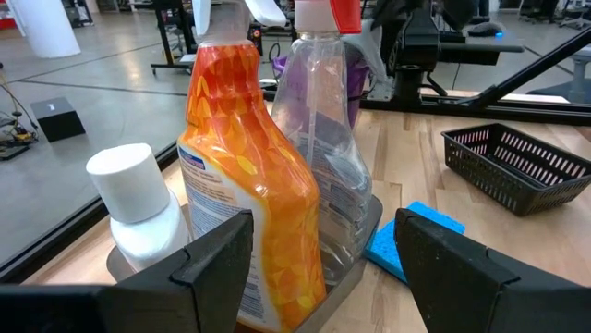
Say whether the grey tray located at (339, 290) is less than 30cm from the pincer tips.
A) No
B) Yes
B
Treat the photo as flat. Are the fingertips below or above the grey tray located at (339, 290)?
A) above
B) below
A
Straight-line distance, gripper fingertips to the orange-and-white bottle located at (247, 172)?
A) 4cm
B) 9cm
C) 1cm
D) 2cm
B
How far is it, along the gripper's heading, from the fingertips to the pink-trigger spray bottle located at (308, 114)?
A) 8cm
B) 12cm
B
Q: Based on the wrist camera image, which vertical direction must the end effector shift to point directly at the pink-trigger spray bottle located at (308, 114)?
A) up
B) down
A
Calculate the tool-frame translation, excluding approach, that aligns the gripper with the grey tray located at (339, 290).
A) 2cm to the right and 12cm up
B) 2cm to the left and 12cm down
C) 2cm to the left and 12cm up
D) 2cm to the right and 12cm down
D
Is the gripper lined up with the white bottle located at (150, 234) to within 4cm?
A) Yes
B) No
B
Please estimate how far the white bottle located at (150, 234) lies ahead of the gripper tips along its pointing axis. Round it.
2cm.
